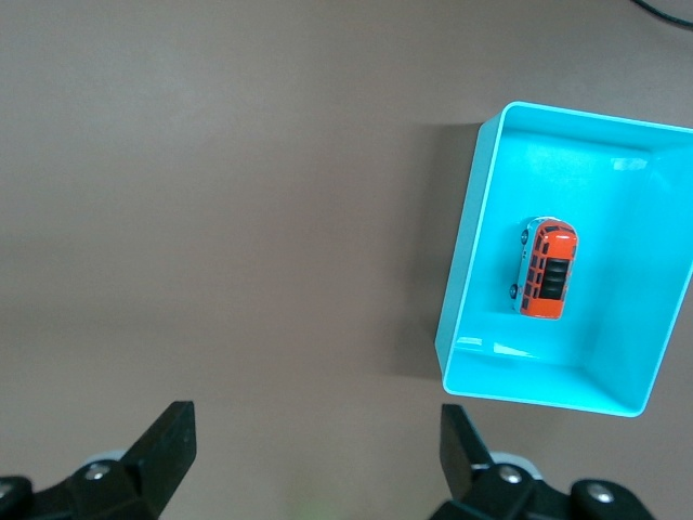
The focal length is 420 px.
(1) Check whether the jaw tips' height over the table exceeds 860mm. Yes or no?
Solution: no
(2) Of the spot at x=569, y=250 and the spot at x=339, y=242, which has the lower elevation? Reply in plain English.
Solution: It's the spot at x=339, y=242.
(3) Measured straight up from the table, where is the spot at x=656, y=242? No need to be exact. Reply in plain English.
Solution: It's 51mm up.
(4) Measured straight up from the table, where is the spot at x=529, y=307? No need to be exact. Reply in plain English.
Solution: It's 42mm up.
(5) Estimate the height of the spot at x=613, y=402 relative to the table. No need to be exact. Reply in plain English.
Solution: Its height is 88mm.
